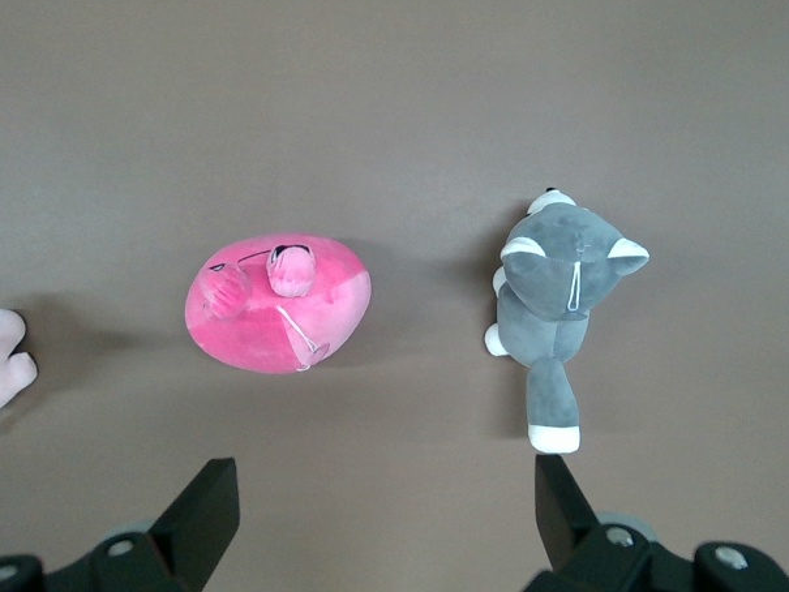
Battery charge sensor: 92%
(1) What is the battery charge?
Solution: 92%
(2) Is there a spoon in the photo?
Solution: No, there is no spoon in the photo.
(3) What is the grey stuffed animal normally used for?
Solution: It is normally used for playing with or cuddling.
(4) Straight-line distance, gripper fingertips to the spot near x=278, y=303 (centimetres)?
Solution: 31.6 centimetres
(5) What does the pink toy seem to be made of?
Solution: It seems to be made of soft plush fabric.
